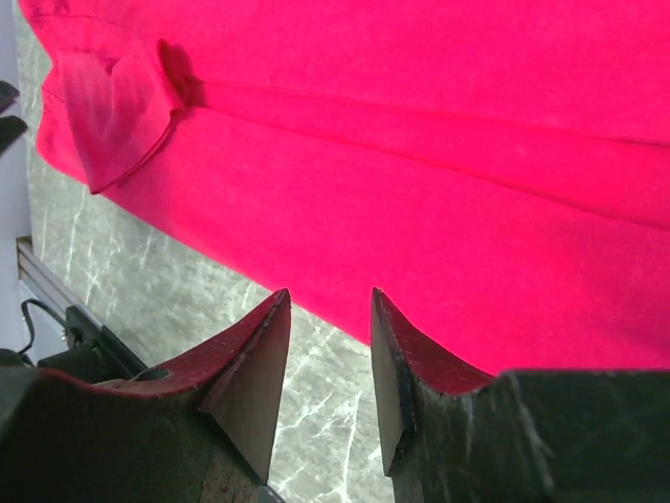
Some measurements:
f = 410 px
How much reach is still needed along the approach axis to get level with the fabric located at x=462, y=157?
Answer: Approximately 3 in.
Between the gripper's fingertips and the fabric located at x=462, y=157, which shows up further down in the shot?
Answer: In the shot, the gripper's fingertips appear further down.
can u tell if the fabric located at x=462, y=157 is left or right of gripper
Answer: Easy: right.
